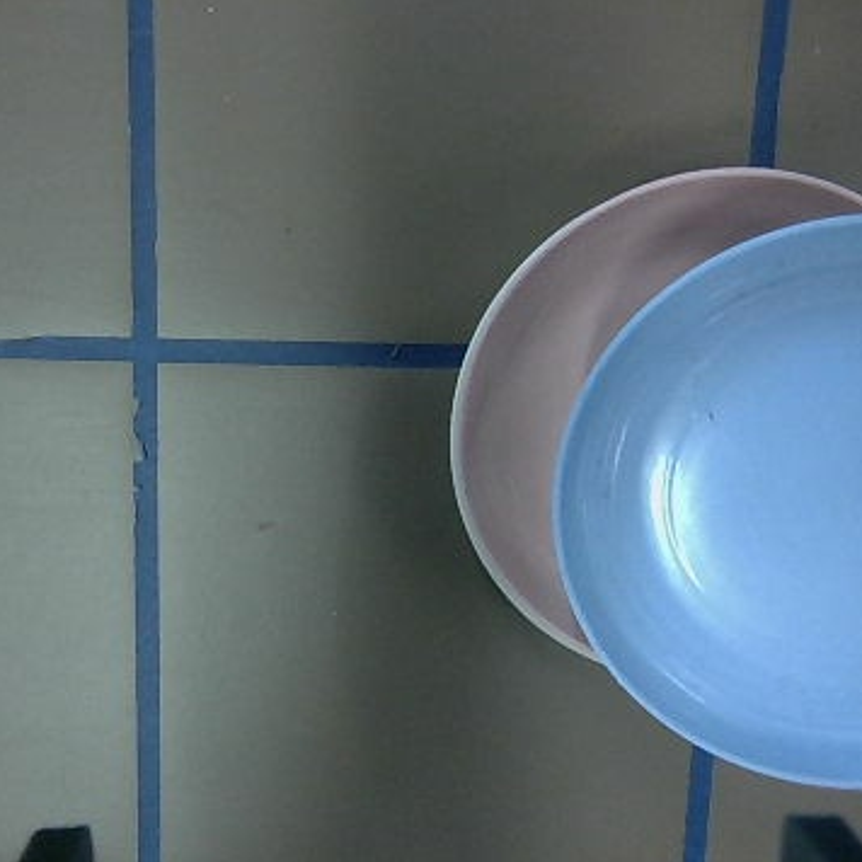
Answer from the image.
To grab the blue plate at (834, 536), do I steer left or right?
right
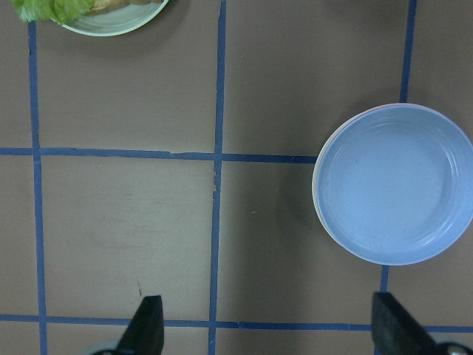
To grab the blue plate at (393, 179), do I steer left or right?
right
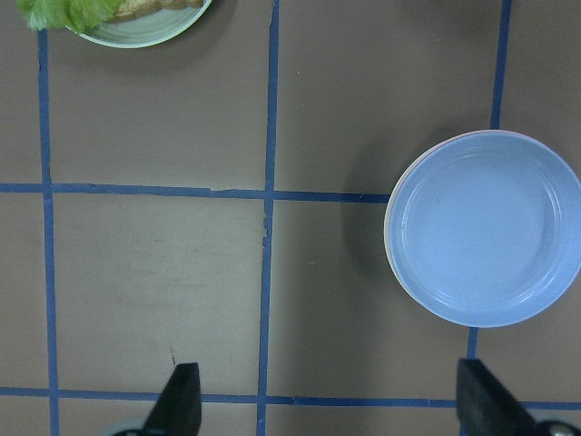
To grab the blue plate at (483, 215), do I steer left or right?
right
